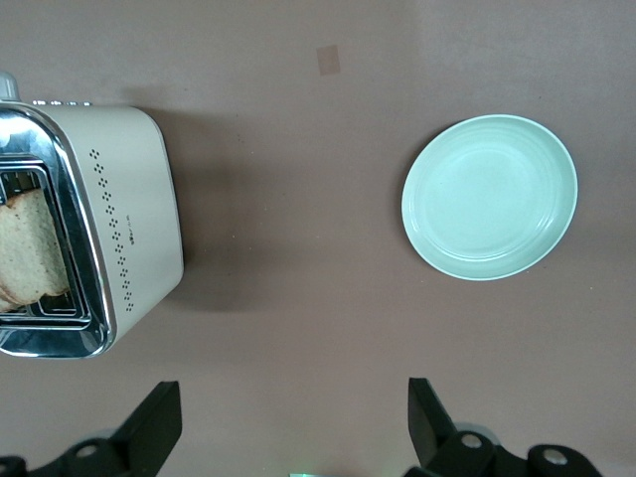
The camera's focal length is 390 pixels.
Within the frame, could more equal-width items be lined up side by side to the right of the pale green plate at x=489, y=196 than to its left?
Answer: no
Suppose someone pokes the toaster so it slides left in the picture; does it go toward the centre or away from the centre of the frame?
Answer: away from the centre
